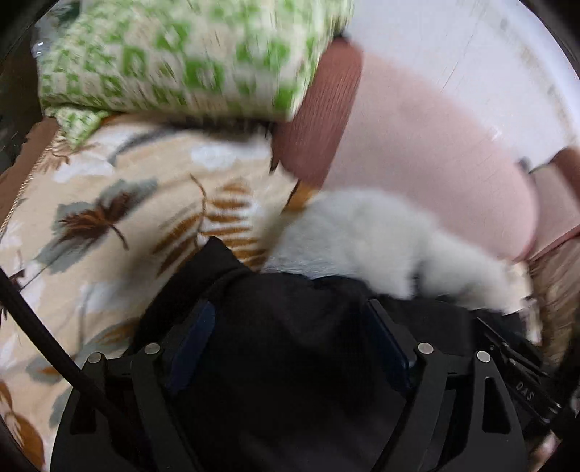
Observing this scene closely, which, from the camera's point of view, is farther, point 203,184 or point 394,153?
point 394,153

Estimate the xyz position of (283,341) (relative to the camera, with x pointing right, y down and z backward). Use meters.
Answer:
(-0.003, 0.052, -0.109)

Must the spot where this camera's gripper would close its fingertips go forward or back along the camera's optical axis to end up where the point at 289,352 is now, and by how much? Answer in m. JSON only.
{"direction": "back", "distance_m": 0.026}

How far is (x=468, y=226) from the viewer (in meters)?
0.33

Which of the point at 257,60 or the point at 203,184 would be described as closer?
the point at 257,60

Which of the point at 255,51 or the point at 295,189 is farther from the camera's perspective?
the point at 295,189

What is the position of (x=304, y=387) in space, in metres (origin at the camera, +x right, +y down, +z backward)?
(0.007, 0.069, -0.089)

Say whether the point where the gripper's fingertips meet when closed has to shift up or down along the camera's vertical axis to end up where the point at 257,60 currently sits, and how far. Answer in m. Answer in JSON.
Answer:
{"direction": "up", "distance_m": 0.186}

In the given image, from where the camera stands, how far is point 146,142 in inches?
8.84

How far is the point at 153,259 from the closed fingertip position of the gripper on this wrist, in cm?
12.9

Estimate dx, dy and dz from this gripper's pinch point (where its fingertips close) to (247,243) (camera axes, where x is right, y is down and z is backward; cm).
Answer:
(-4.2, -3.3, -9.3)

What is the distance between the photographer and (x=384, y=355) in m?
0.08

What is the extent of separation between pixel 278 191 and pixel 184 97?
6.45 inches

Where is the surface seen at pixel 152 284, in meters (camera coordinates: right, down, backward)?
(-0.118, 0.036, -0.165)

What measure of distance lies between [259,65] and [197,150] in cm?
13.9

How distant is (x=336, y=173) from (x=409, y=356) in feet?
0.94

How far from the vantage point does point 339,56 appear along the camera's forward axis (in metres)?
0.24

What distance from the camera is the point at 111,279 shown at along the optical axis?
0.15m

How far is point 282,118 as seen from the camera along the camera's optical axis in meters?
0.20

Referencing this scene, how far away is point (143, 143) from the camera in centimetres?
22.3

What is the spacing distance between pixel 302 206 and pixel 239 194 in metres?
0.08

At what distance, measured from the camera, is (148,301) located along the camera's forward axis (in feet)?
0.52

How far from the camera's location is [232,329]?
0.365ft

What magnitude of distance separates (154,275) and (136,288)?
2.2 centimetres

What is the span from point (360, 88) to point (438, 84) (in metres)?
0.19

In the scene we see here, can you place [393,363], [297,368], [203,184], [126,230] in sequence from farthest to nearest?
1. [203,184]
2. [126,230]
3. [297,368]
4. [393,363]

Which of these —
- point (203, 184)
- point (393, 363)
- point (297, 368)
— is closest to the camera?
point (393, 363)
